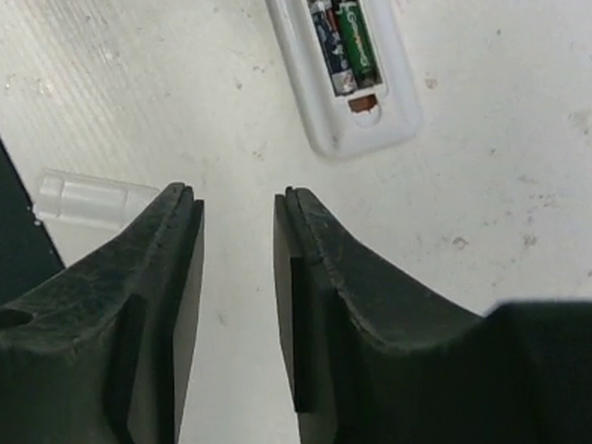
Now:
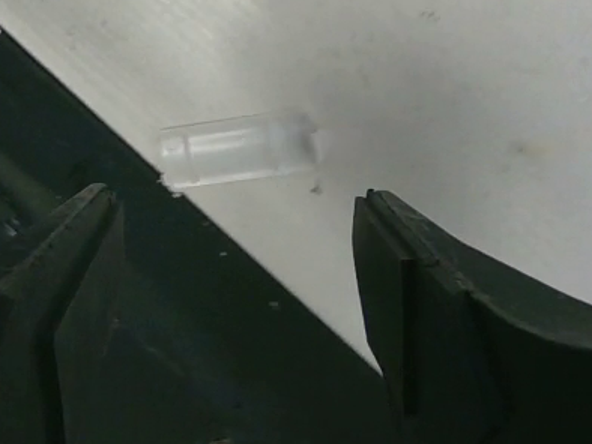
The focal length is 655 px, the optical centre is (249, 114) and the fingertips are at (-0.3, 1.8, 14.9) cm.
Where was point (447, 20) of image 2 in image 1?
[267, 162]
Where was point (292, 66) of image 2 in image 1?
[158, 158]
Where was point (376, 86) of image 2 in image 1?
[209, 190]
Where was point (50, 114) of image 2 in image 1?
out of view
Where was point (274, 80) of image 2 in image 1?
[142, 163]
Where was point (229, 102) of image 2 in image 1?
[105, 167]
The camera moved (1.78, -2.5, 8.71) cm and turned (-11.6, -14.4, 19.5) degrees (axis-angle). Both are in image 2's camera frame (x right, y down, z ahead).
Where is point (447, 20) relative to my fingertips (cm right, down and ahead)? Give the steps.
In image 1: (267, 162)
Lens distortion: small
With the camera's turn undone = (267, 162) rotated by (11.6, 14.4, -19.5) degrees = (427, -8)
Disparity in y = -8 − 20 = -28 px
Pixels from centre = -8 − 114 = -122 px
Depth = (focal length × move down − pixels from centre × move ahead) ÷ disparity = (655 × (-2.5) − (-122) × 8.71) ÷ (-28) = (-1637.5 − (-1062.62)) ÷ (-28) = -574.88 ÷ (-28) = 20.5 cm
Right of the camera = (x − centre x) × depth ÷ focal length = (447 − 249) × 20.5 ÷ 655 = 6.2 cm
Down from the camera = (y − centre y) × depth ÷ focal length = (20 − 114) × 20.5 ÷ 655 = -2.9 cm
From the fingertips = (right, down, depth) − fingertips = (6.2, -2.9, 20.5) − (-0.3, 1.8, 14.9) = (6.5, -4.7, 5.6) cm
Would closing now pinch that exact spot? no
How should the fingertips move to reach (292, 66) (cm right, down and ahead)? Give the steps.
In image 1: (158, 158)
Lens distortion: small
With the camera's turn undone = (158, 158) rotated by (11.6, 14.4, -19.5) degrees = (318, 27)
Disparity in y = 27 − 66 = -39 px
Pixels from centre = 27 − 114 = -87 px
Depth = (focal length × move down − pixels from centre × move ahead) ÷ disparity = (655 × (-2.5) − (-87) × 8.71) ÷ (-39) = (-1637.5 − (-757.77)) ÷ (-39) = -879.73 ÷ (-39) = 22.6 cm
Right of the camera = (x − centre x) × depth ÷ focal length = (292 − 249) × 22.6 ÷ 655 = 1.5 cm
Down from the camera = (y − centre y) × depth ÷ focal length = (66 − 114) × 22.6 ÷ 655 = -1.7 cm
From the fingertips = (right, down, depth) − fingertips = (1.5, -1.7, 22.6) − (-0.3, 1.8, 14.9) = (1.8, -3.5, 7.7) cm
Would closing now pinch that exact spot? no
